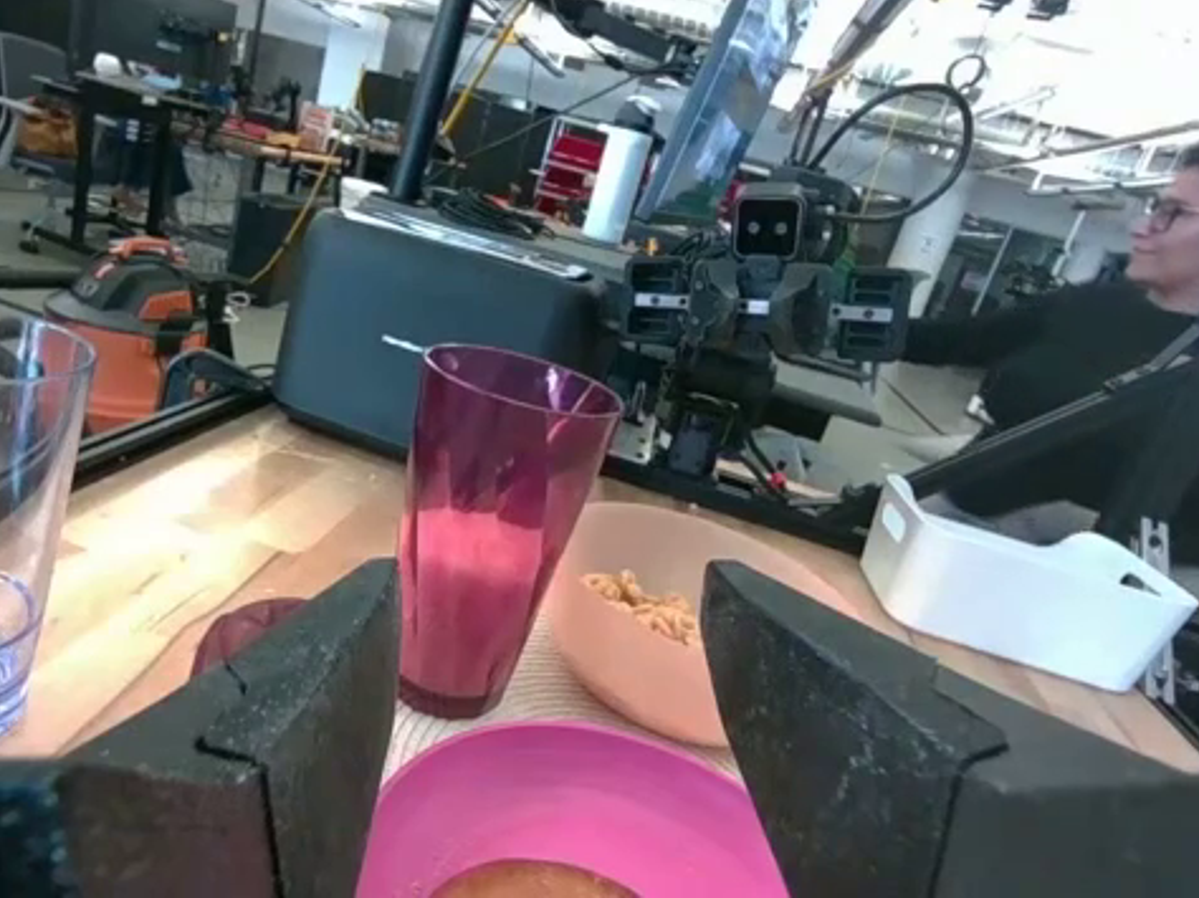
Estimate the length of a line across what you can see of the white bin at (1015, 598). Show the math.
Real span ≈ 8.6 cm
Edges: (1006, 656), (1040, 547)
Apparent span = √((1040 - 1006)² + (656 - 547)²) = 114 px
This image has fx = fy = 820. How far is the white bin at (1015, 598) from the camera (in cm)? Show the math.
Distance = focal length × real span / apparent span = 820 × 8.6 / 114 = 61.9 cm
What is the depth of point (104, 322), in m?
2.169
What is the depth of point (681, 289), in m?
0.598
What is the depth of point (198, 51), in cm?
409.1
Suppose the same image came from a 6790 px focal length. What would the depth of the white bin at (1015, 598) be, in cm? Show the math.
Distance = focal length × real span / apparent span = 6790 × 8.6 / 114 = 512.2 cm
